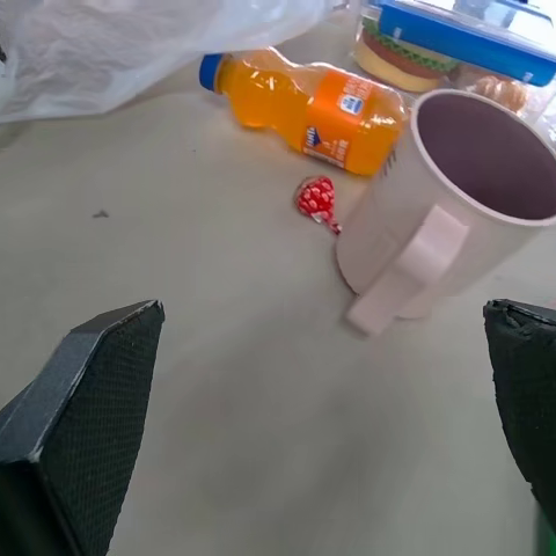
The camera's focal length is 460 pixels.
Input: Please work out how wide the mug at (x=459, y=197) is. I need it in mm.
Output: Close to 73 millimeters.
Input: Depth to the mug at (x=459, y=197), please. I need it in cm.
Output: The depth is 18.0 centimeters.
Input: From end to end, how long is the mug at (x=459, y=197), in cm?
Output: Roughly 11.8 centimeters.
